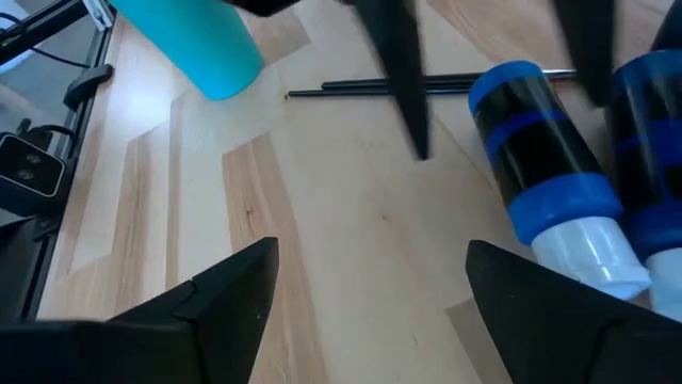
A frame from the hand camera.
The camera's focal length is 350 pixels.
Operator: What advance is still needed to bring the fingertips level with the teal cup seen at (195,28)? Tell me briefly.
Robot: Around 15.7 centimetres forward.
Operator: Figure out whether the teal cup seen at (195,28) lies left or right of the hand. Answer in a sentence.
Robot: I'd say left.
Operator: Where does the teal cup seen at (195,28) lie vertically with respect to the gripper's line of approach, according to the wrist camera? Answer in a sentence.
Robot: That's 7.8 centimetres up, gripper frame.
